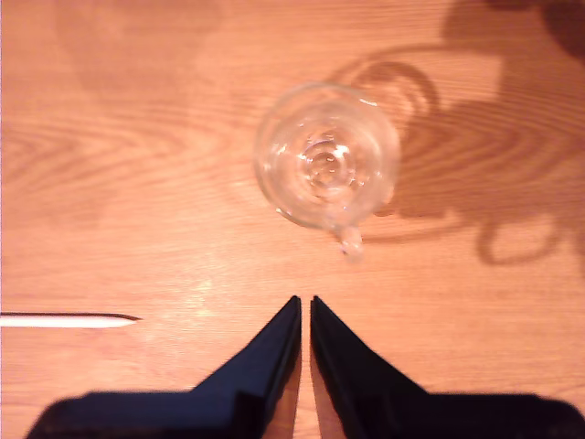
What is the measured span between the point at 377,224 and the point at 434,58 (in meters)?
0.119

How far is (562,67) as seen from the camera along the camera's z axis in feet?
0.911

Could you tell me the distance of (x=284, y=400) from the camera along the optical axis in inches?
3.69

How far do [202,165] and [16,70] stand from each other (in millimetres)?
154

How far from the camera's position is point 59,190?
30.7cm

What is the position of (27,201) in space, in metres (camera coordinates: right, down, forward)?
(-0.199, -0.013, 0.309)

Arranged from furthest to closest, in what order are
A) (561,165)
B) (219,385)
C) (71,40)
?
(71,40) → (561,165) → (219,385)

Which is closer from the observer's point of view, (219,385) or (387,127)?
(219,385)

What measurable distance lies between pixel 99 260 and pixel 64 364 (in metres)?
0.084

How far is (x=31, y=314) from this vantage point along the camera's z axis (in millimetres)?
314

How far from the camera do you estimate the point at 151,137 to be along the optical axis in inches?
11.82

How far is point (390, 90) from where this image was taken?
28.7 cm

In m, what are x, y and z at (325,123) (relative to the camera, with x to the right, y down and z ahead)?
(0.019, -0.067, 0.291)

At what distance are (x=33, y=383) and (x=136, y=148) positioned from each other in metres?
0.196

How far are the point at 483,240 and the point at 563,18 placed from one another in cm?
15.6

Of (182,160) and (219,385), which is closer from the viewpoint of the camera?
(219,385)

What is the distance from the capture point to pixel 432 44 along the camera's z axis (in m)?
0.283

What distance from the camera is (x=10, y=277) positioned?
0.312m

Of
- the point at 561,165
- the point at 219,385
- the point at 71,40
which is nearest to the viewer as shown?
the point at 219,385

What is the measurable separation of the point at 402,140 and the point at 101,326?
25.5cm

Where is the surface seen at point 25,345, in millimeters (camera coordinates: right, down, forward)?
(-206, 95, 315)

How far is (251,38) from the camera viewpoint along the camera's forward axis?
11.51 inches

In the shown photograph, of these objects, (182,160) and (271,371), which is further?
(182,160)
